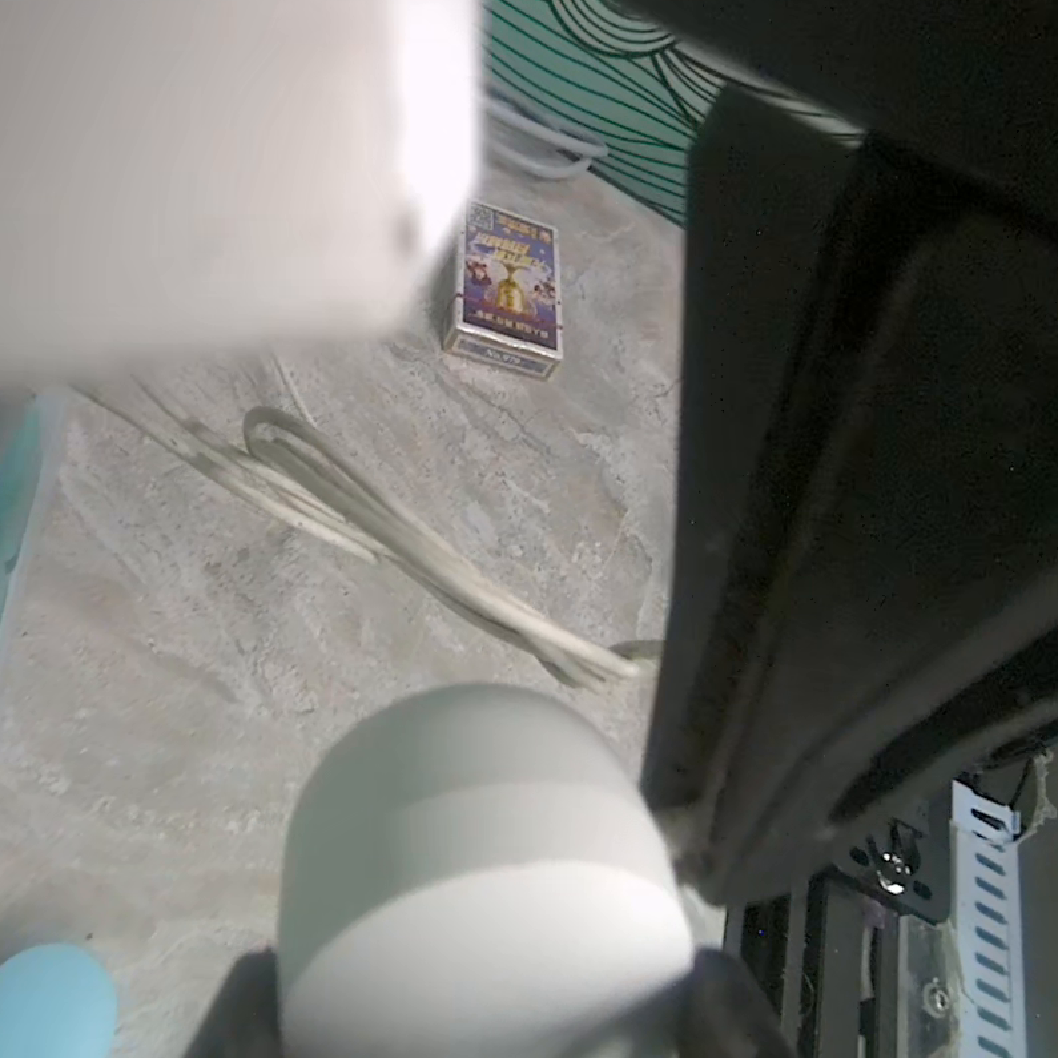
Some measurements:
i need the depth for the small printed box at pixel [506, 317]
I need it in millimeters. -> 453 mm
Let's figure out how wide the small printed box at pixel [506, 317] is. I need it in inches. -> 2.2 in
